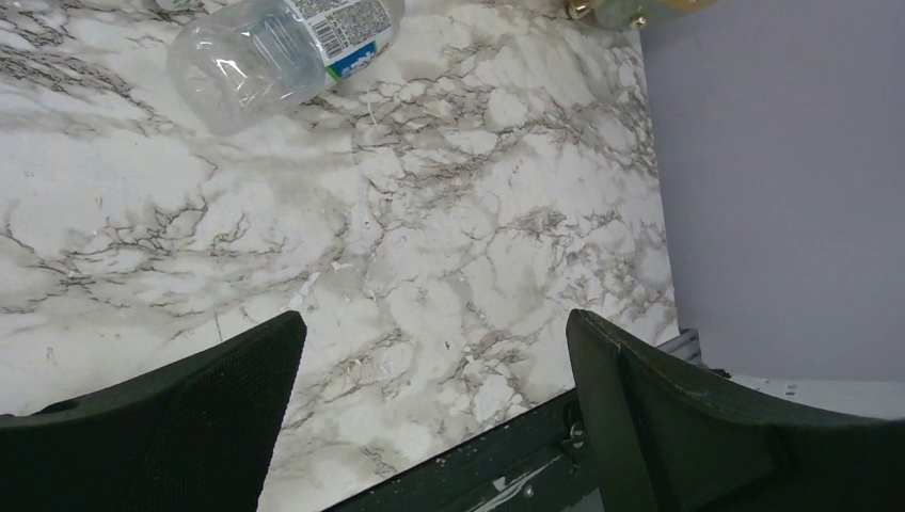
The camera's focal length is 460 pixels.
For someone facing the lens head-on, which arm, left or right, would have to reach across their body to touch the bottle at x=258, y=56?

Left.

Which way should the bottle at x=258, y=56 slide to get farther from the centre of the photo, left or right?

Left.

